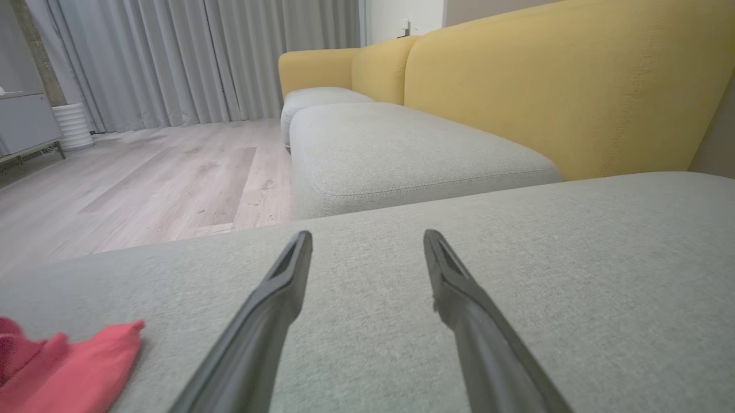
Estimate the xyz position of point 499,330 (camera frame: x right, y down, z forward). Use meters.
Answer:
(0.031, 0.026, 0.065)

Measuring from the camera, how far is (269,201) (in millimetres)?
1263

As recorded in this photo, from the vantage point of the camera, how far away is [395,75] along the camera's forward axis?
152.8 centimetres

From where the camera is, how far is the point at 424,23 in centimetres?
178.3

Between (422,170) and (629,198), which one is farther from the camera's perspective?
(422,170)

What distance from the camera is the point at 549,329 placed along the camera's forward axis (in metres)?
0.17

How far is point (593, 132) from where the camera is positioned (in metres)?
0.58

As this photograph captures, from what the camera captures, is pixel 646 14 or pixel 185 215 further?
pixel 185 215

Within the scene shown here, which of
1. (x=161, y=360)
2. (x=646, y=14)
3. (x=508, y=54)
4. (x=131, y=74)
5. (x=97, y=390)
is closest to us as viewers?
(x=97, y=390)

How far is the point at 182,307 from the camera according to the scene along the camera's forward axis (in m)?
0.20

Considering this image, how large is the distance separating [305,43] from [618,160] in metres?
3.36

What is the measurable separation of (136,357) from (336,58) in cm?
275.9

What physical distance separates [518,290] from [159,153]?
100.12 inches

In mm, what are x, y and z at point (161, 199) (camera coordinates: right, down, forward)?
(-979, -89, 1307)

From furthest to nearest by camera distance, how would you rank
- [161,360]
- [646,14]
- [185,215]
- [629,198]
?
[185,215] → [646,14] → [629,198] → [161,360]

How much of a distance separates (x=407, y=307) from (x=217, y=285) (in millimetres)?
153

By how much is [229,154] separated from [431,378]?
2150mm

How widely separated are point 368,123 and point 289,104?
104.2cm

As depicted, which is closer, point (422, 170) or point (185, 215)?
point (422, 170)

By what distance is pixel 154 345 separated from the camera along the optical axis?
175 mm

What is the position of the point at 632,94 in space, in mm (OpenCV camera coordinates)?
(507, -237, 511)

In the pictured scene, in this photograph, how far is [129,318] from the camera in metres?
0.20

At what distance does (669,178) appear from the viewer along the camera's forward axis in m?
0.42
